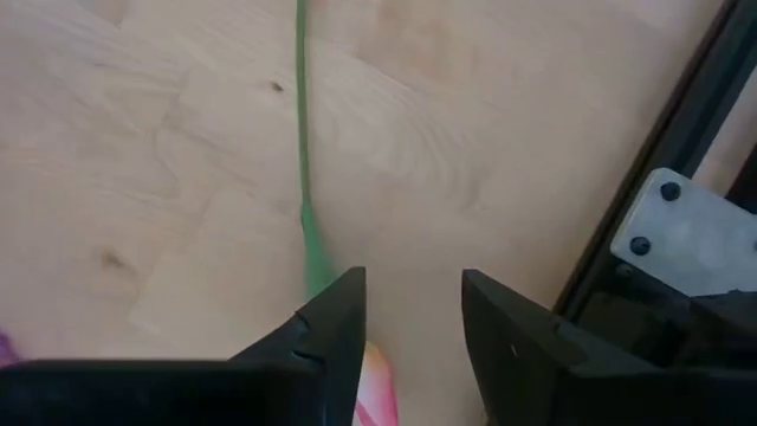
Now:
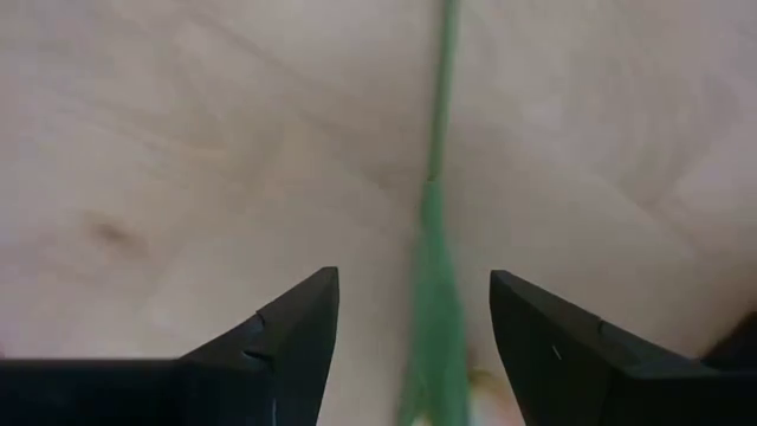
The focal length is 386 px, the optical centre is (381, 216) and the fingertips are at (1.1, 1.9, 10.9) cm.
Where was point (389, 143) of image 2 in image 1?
[278, 184]
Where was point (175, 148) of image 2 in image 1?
[151, 200]
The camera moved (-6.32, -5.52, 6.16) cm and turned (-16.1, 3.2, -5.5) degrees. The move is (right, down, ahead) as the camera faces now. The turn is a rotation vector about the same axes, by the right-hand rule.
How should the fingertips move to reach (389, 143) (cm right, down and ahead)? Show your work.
Match in image 1: (278, 184)
Lens distortion: small
With the camera's turn undone = (278, 184) rotated by (16.1, -3.2, 5.5) degrees = (256, 56)
Parallax in x = 256 - 389 = -133 px
Pixels from centre = 256 - 381 = -125 px
Depth = (focal length * move right - pixels from centre * move ahead) / parallax = (386 * (-6.32) - (-125) * 6.16) / (-133) = (-2439.52 - (-770)) / (-133) = -1669.52 / (-133) = 12.6 cm
Right of the camera = (x - centre x) * depth / focal length = (389 - 381) * 12.6 / 386 = 0.3 cm
Down from the camera = (y - centre y) * depth / focal length = (143 - 216) * 12.6 / 386 = -2.4 cm
From the fingertips = (right, down, depth) - fingertips = (0.3, -2.4, 12.6) - (1.1, 1.9, 10.9) = (-0.8, -4.3, 1.7) cm
If I closed now, would that point be between the fingertips? no
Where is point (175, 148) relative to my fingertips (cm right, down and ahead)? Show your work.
Match in image 1: (151, 200)
Lens distortion: small
With the camera's turn undone = (151, 200) rotated by (16.1, -3.2, 5.5) degrees = (113, 58)
Parallax in y = 58 - 148 = -90 px
Pixels from centre = 58 - 216 = -158 px
Depth = (focal length * move down - pixels from centre * move ahead) / parallax = (386 * (-5.52) - (-158) * 6.16) / (-90) = (-2130.72 - (-973.28)) / (-90) = -1157.44 / (-90) = 12.9 cm
Right of the camera = (x - centre x) * depth / focal length = (175 - 381) * 12.9 / 386 = -6.9 cm
Down from the camera = (y - centre y) * depth / focal length = (148 - 216) * 12.9 / 386 = -2.3 cm
From the fingertips = (right, down, depth) - fingertips = (-6.9, -2.3, 12.9) - (1.1, 1.9, 10.9) = (-8.0, -4.2, 2.0) cm
If I closed now, would that point be between the fingertips? no
